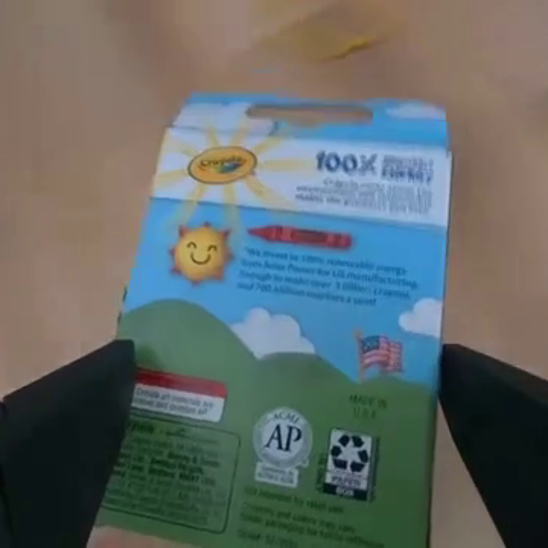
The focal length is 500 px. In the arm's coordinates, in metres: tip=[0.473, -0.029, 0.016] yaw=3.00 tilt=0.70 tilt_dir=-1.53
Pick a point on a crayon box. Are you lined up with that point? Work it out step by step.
Crayon box: pixel (288, 305)
Where the gripper would land if lowered straight down: (294, 361)
Gap right in the picture ≈ -0.001 m
Gap up in the picture ≈ 0.011 m
Picture right, in the arm's axes = (cos(yaw), sin(yaw)) = (cos(3.00), sin(3.00)) = (-0.990, 0.141)
Picture up, in the arm's axes = (-sin(yaw), cos(yaw)) = (-0.141, -0.990)
Move = gap right * picture right + gap up * picture up = -0.001 * (-0.990, 0.141) + 0.011 * (-0.141, -0.990) = (-0.001, -0.011) m
Target = tip + move = (0.473, -0.029) + (-0.001, -0.011) = (0.472, -0.040) m
Distance to move = sqrt((-0.001)^2 + (-0.011)^2) = 0.011 m
Lined up (within 0.02 m)? 0.011 < 0.02, so yes
